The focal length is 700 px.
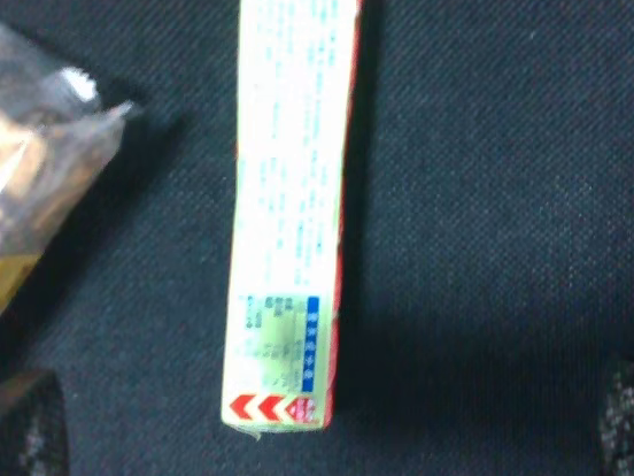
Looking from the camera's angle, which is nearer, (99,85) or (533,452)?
(99,85)

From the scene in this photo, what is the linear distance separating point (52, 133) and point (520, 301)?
0.14m

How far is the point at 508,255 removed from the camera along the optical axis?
205mm

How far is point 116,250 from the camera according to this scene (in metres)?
0.20

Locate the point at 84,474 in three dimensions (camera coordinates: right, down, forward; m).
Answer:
(-0.069, 0.070, 0.210)

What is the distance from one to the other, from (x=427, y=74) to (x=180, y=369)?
0.11m

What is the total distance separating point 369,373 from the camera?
0.21 meters

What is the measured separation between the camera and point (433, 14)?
0.19 m

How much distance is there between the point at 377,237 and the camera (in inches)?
7.97

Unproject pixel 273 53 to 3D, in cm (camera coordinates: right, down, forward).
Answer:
(-1.1, -4.6, 17.6)

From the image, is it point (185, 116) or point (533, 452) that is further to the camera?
point (533, 452)

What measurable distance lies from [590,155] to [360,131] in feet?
0.22

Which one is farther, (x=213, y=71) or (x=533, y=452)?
(x=533, y=452)

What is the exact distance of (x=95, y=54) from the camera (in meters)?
0.19

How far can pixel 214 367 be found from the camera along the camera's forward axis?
20.6cm

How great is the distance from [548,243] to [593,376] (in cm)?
4.4

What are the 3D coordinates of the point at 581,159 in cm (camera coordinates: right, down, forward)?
(7.5, -2.2, 20.1)

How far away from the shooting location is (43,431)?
11.7 centimetres

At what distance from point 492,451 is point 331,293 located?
0.07m

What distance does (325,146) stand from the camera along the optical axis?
180mm

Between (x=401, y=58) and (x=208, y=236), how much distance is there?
7.4cm
